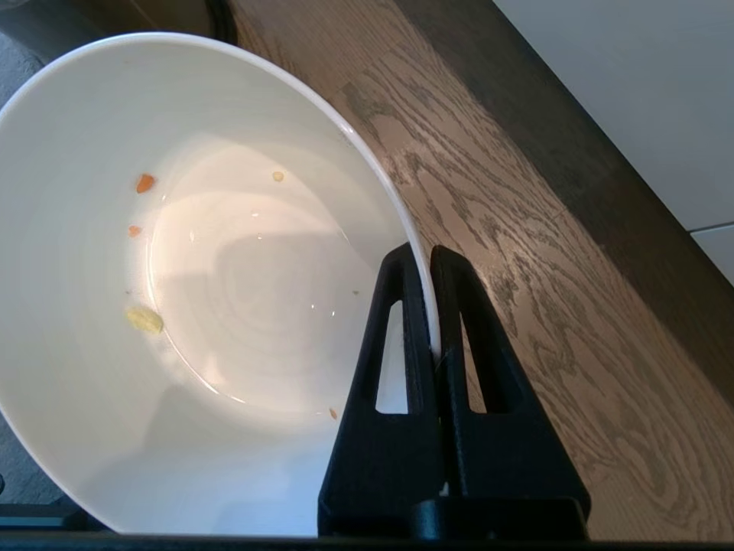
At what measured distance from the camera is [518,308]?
61.8 centimetres

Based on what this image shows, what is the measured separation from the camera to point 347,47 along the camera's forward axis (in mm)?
653

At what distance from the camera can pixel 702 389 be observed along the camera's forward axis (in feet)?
1.974

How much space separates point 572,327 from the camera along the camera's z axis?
613 mm

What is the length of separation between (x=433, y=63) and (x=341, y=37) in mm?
128

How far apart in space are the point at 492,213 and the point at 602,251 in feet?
0.488

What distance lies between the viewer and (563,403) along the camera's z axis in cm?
61.0

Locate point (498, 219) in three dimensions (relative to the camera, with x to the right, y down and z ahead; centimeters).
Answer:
(16.9, -7.2, 62.6)

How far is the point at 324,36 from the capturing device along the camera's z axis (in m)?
0.656

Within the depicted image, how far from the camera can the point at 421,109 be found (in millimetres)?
641

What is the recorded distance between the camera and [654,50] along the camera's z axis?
37.9 cm

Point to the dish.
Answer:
(124, 306)

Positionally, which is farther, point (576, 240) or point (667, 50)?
point (576, 240)

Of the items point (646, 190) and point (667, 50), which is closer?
point (667, 50)

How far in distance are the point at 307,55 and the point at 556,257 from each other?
1.375 ft

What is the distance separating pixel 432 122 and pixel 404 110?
0.130 feet

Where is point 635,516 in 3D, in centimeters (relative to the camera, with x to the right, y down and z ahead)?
(33.9, 30.5, 60.2)
